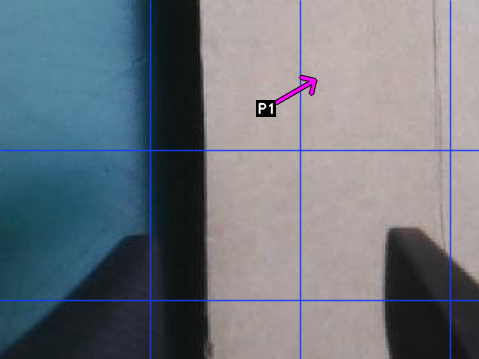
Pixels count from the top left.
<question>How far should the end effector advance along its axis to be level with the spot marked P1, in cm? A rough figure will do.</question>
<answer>7 cm</answer>
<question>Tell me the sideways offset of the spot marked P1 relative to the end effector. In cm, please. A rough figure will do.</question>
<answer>1 cm right</answer>
